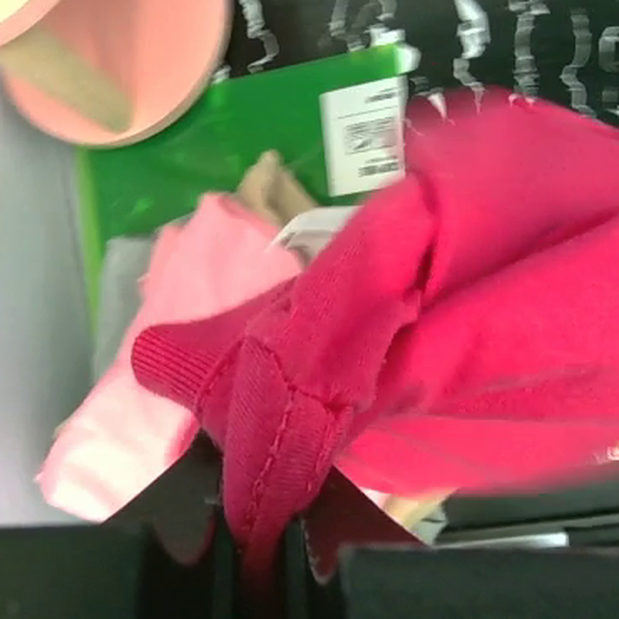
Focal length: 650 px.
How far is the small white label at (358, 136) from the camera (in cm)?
43.3
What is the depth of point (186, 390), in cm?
11.1
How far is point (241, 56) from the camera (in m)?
0.46
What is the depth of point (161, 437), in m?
0.41
